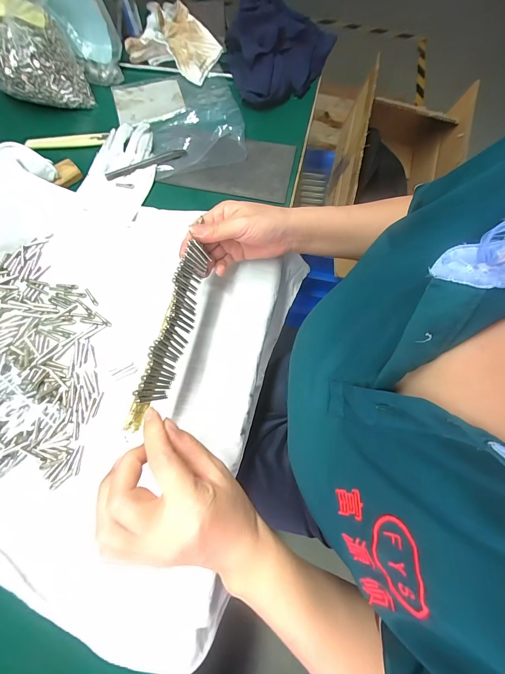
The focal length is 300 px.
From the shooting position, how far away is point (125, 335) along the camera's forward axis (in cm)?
36.9

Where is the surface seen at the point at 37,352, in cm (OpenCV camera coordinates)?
(-25.4, 1.7, 35.8)

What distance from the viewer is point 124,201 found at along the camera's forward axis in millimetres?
423

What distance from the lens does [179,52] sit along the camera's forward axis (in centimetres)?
50.0

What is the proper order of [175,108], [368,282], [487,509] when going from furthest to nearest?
1. [175,108]
2. [368,282]
3. [487,509]

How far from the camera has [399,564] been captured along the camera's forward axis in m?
0.181

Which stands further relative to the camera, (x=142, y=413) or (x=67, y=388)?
(x=67, y=388)

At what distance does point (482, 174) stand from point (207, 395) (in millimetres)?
312

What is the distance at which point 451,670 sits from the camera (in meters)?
0.161

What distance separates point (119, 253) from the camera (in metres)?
0.398

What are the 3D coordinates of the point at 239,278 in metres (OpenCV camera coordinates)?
(-0.017, -0.078, 0.389)

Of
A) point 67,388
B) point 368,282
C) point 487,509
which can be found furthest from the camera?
point 67,388

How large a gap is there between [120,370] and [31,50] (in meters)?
0.467

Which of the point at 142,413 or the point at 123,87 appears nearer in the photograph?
the point at 142,413

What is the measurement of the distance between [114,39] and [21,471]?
0.639 metres

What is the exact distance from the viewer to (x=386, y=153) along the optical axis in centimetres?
66.3

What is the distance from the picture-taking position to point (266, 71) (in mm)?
457

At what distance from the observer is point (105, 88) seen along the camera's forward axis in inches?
19.07

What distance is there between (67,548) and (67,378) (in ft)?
0.546

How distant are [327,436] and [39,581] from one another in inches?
11.86

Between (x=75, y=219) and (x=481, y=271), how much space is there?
0.459 metres

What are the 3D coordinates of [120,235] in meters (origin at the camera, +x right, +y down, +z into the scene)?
(-0.182, -0.141, 0.406)

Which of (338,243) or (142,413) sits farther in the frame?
(338,243)
